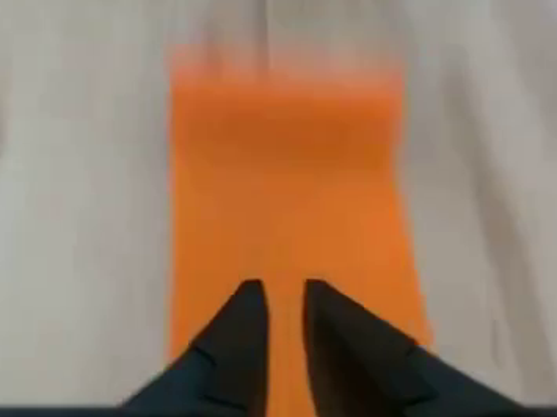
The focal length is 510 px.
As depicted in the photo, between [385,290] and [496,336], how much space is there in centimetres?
4.6

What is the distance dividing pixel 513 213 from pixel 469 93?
7.5cm

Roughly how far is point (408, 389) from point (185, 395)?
0.027 m

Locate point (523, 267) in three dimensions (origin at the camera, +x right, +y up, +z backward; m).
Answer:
(0.103, -0.025, -0.222)

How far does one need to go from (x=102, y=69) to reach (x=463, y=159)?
0.193m

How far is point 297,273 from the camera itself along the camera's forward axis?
0.213 meters

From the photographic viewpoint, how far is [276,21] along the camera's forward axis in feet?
0.987

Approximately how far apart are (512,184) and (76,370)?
209 mm

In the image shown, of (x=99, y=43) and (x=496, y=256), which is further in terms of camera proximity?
(x=99, y=43)

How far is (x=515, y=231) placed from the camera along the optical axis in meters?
0.231

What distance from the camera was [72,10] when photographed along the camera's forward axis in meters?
0.297

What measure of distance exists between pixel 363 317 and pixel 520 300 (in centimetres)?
15.4

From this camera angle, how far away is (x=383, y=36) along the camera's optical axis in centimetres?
29.8

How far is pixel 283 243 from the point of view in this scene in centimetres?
22.0

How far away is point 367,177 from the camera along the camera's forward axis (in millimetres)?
242

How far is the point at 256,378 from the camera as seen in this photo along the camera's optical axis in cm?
6.7

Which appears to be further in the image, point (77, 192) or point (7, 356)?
point (77, 192)

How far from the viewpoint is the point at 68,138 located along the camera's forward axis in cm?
24.4

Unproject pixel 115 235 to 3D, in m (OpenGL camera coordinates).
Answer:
(-0.072, -0.012, -0.217)

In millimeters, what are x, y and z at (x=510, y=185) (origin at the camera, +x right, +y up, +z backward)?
(108, 10, -245)

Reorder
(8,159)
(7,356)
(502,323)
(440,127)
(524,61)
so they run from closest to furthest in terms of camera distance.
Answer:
(7,356) < (502,323) < (8,159) < (440,127) < (524,61)

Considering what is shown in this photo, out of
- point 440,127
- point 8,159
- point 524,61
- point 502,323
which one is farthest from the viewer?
point 524,61

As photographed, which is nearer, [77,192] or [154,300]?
[154,300]
